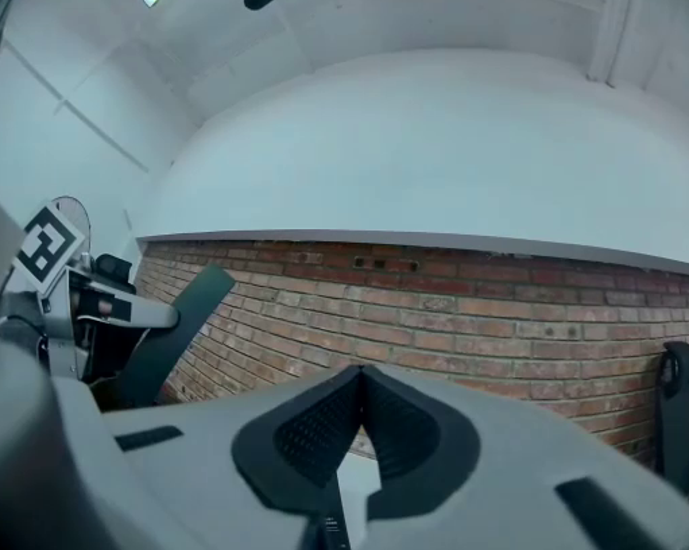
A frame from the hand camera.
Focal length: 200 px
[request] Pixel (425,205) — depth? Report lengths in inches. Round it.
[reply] 22
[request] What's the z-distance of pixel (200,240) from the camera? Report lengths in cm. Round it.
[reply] 120
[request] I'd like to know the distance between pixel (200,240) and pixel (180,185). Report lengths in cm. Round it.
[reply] 76
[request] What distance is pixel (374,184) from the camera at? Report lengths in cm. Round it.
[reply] 65
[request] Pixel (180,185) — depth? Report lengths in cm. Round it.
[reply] 142
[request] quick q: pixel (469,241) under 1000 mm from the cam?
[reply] Yes.
